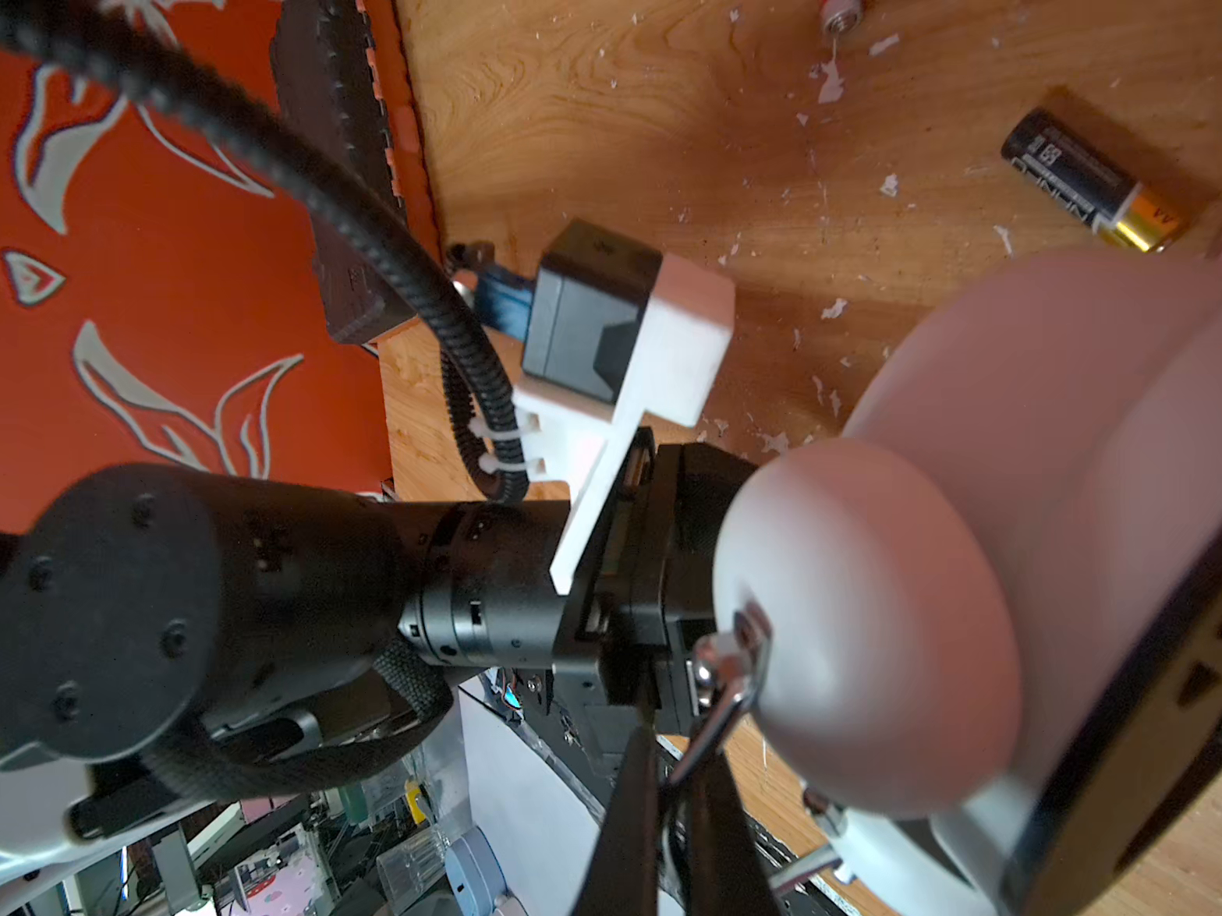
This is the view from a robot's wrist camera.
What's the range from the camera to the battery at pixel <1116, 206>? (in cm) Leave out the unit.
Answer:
13.8
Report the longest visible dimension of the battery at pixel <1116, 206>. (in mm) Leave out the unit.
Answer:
49
